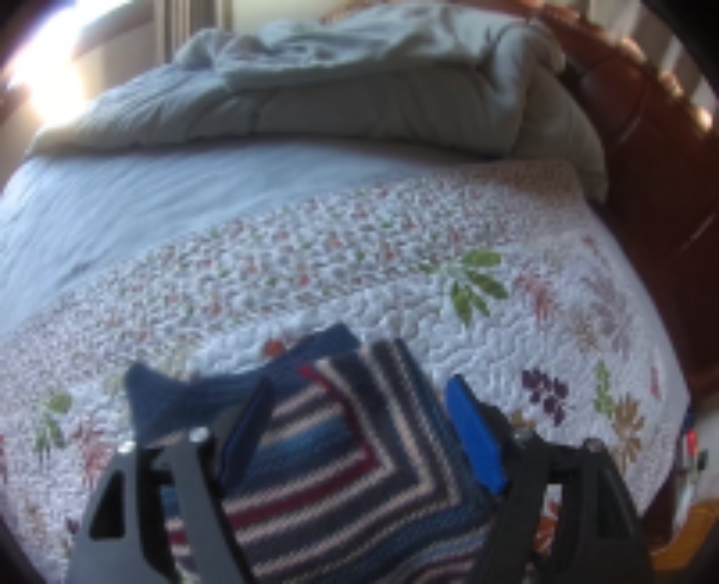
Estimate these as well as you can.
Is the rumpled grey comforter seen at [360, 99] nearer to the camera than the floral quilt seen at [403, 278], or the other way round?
Comparing the floral quilt seen at [403, 278] with the rumpled grey comforter seen at [360, 99], the nearer to the camera is the floral quilt.
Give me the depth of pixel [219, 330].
Looking through the camera, pixel [219, 330] is about 26.2 centimeters away.
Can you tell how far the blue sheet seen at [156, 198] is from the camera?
The z-distance from the camera to the blue sheet seen at [156, 198] is 34.6 centimeters.
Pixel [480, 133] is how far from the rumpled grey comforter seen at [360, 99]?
Between the rumpled grey comforter seen at [360, 99] and pixel [480, 133], the distance is 22.4 centimeters.
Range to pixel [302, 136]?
In this image, the depth of pixel [302, 136] is roughly 43.2 centimeters.
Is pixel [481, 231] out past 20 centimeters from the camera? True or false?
true
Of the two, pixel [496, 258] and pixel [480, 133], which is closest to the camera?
The nearer to the camera, of pixel [496, 258] and pixel [480, 133], is pixel [496, 258].
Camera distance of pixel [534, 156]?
The camera depth at pixel [534, 156] is 42.5 centimeters.
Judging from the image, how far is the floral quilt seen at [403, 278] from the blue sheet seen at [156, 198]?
Taking depth into account, the floral quilt seen at [403, 278] and the blue sheet seen at [156, 198] are 42.4 centimeters apart.
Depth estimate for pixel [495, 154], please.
Along the camera's viewing axis, pixel [495, 154] is 43.1 centimeters out.
